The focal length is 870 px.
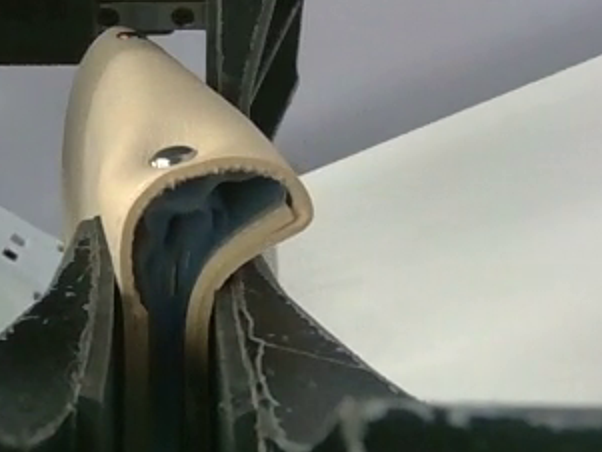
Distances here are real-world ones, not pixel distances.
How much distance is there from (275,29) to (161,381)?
0.10 metres

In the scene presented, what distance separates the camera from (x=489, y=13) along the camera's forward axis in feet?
2.35

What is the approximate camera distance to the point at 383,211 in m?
0.68

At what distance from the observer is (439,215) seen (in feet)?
2.13

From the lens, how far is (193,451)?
11.2cm

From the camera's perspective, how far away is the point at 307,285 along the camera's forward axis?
2.167 feet

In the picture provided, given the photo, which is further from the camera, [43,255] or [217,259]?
[43,255]

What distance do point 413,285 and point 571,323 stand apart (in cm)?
11.2

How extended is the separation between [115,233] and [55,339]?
0.079 ft

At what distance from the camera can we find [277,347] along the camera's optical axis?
3.65 inches

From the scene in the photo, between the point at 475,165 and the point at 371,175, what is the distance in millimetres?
87

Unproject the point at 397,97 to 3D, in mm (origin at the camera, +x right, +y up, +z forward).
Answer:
(81, 113, 765)

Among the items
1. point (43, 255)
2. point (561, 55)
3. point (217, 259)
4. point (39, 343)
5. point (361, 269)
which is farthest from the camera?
point (561, 55)

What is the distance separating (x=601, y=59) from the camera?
0.69m

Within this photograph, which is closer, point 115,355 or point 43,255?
point 115,355

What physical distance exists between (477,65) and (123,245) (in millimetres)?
672

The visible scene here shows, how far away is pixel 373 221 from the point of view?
678 millimetres

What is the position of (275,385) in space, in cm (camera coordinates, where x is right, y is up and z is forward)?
(-0.3, -1.4, 8.1)

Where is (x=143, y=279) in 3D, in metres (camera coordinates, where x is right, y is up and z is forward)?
(-0.021, -0.007, 0.114)

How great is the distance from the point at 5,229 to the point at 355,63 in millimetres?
378

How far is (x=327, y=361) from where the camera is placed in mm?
89

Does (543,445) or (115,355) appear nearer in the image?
(543,445)

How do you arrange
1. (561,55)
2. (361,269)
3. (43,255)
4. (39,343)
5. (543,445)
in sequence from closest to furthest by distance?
(543,445) < (39,343) < (43,255) < (361,269) < (561,55)
